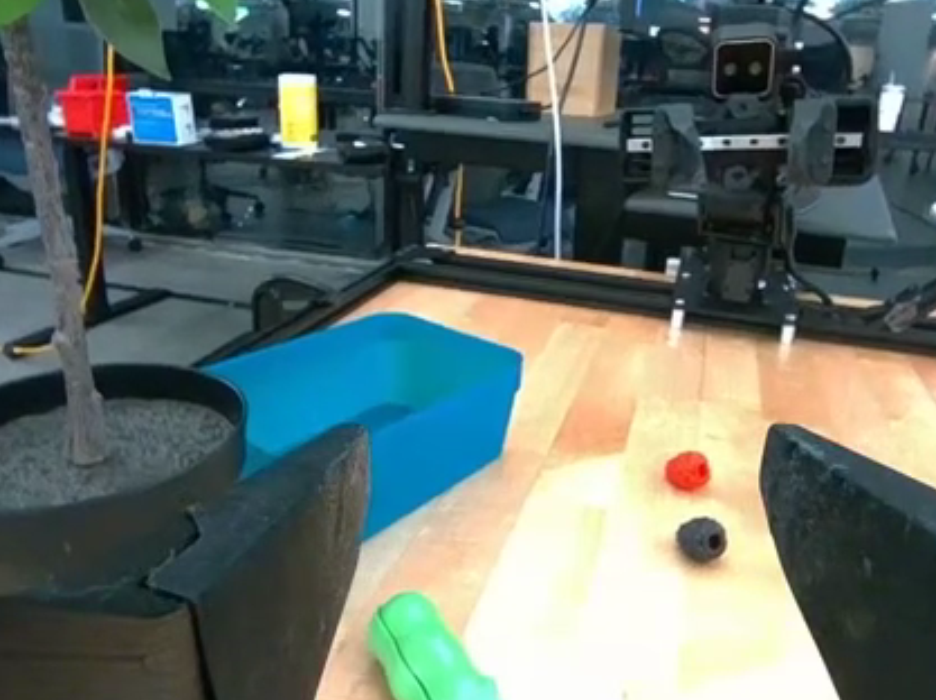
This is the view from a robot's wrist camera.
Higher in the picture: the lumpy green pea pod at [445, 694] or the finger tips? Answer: the finger tips
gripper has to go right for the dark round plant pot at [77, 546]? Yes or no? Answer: no
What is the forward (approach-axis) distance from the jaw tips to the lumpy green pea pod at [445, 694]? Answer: around 0.10 m
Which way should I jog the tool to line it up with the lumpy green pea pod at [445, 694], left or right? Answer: left
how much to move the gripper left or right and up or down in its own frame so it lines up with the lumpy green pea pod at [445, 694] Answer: 0.03 m to the left; 0.15 m down
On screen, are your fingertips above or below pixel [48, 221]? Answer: below
